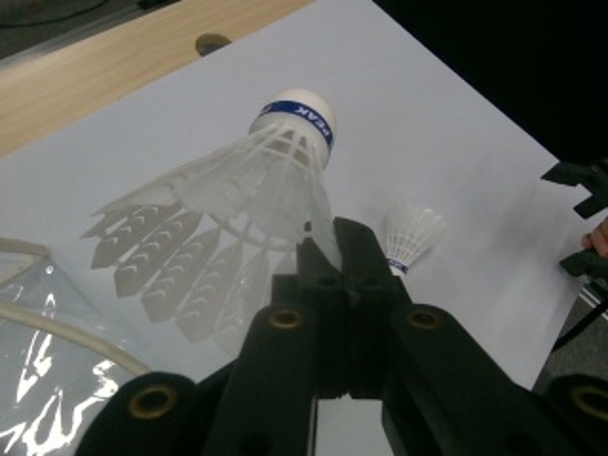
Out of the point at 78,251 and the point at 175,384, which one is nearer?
the point at 175,384

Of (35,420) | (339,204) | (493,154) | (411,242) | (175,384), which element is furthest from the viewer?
(493,154)

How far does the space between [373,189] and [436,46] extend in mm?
364

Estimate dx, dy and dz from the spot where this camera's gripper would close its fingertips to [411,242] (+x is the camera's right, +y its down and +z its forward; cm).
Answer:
(9.6, 0.7, 28.6)

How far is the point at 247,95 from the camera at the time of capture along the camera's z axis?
460mm

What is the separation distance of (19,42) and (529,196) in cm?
135.2

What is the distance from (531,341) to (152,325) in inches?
14.90

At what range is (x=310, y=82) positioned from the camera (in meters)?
0.497

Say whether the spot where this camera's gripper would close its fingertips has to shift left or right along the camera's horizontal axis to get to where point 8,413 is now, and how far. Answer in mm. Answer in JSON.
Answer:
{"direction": "left", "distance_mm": 211}

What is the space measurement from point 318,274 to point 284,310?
0.049ft

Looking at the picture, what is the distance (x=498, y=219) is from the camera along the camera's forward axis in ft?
1.627

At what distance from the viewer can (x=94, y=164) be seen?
370 mm

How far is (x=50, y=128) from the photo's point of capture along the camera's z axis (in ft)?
1.291

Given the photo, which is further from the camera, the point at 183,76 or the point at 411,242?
the point at 183,76

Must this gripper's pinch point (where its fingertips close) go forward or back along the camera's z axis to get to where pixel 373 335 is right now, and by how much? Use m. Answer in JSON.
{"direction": "back", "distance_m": 0.033}

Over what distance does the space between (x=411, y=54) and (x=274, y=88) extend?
225 mm

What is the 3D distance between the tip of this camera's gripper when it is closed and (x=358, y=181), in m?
0.353

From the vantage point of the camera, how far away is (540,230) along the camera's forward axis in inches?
20.04

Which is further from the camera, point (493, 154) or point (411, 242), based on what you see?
point (493, 154)

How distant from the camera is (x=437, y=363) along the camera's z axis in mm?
62

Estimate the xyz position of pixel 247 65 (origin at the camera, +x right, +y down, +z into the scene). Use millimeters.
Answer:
(-66, -190, 478)

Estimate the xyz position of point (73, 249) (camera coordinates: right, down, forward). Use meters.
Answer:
(-0.192, 0.018, 0.334)

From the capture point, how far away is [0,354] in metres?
0.288

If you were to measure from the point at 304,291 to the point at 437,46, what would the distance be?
707 mm

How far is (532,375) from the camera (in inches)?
16.62

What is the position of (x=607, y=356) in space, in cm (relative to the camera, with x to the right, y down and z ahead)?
(103.4, 43.8, 143.2)

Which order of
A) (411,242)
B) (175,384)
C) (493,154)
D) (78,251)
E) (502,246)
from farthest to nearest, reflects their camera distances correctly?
(493,154), (502,246), (411,242), (78,251), (175,384)
